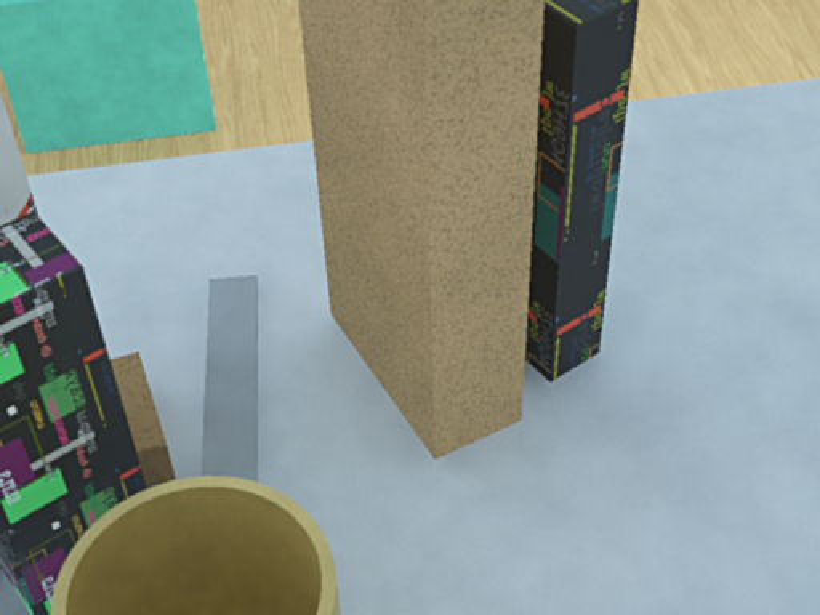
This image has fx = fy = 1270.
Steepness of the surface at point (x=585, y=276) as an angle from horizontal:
90°
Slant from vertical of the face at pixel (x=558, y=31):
0°
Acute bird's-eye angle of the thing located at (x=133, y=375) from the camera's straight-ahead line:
19°
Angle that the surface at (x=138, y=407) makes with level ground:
0°
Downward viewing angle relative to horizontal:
45°
